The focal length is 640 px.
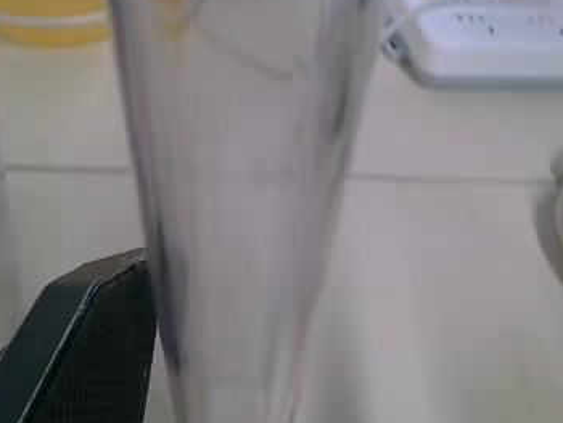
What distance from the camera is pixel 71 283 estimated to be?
7.5cm

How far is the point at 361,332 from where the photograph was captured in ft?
0.661

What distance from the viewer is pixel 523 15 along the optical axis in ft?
1.159

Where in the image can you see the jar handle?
(237,158)

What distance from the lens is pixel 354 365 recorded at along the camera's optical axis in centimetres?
19.3

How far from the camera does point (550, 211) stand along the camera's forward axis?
25.7 cm

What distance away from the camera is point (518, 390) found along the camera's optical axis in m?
0.194

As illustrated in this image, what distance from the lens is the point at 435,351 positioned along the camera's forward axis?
0.201 m

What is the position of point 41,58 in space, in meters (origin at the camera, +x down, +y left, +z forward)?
(-0.068, 0.108, 0.285)

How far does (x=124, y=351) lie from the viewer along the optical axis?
0.260ft

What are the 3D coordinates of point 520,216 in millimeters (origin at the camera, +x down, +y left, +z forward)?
(2, -96, 253)

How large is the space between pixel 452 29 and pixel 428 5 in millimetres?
22
